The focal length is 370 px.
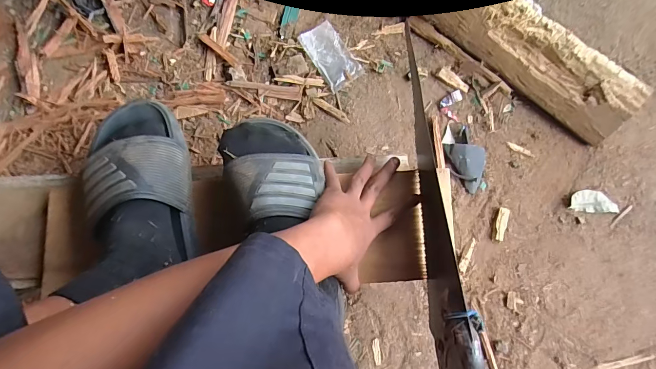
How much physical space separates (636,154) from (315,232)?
52.3 cm

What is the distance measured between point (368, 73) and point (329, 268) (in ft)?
1.189

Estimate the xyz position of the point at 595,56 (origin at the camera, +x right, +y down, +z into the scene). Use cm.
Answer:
(36.6, -17.6, 51.3)

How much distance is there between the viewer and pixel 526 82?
53.6cm

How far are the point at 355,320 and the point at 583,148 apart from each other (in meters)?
0.412

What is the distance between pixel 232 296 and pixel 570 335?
20.65 inches

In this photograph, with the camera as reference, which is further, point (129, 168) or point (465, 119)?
point (465, 119)

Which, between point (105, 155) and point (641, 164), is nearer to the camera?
point (105, 155)

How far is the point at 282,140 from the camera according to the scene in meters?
0.407

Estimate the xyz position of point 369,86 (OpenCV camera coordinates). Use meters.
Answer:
(0.062, -0.146, 0.561)

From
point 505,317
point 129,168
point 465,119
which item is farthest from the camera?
point 465,119

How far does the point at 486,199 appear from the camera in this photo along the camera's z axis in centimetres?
53.4

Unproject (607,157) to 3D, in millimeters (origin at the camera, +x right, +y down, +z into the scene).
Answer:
(405, -39, 541)

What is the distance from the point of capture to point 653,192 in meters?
0.528

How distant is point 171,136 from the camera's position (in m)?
0.416

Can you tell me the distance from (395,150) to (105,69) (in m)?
0.444

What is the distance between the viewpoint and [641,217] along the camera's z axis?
0.524 metres

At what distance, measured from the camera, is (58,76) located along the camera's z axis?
21.84 inches

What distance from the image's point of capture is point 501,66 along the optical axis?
542mm

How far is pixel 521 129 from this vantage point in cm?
55.2

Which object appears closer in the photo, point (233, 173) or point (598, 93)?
point (233, 173)

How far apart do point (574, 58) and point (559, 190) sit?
18.3 centimetres

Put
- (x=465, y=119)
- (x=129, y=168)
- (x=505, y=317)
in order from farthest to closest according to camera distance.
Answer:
(x=465, y=119)
(x=505, y=317)
(x=129, y=168)
